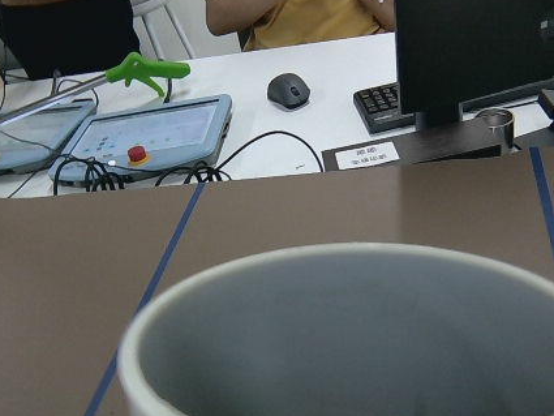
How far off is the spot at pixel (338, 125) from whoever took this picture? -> about 103.6 centimeters
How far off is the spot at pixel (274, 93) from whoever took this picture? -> about 115.5 centimeters
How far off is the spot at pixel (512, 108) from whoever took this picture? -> about 92.9 centimeters
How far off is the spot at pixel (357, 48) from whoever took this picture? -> about 129.5 centimeters
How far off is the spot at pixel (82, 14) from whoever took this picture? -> about 173.1 centimeters
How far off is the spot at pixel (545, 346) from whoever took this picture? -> about 10.9 centimeters
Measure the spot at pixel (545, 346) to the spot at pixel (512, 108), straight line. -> about 89.7 centimeters
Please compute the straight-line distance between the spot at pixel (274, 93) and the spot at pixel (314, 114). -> about 10.9 centimeters
